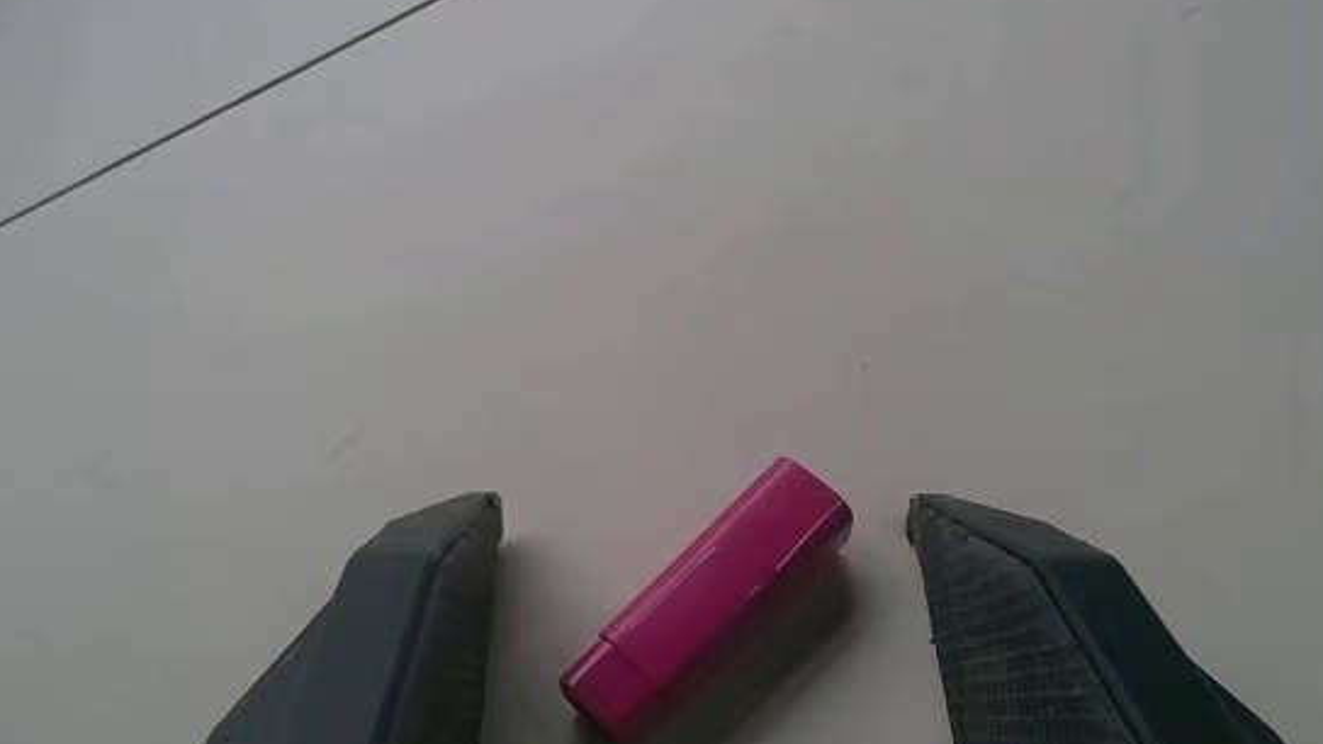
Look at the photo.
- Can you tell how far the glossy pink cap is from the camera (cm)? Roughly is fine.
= 9
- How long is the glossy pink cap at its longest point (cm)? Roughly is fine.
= 3
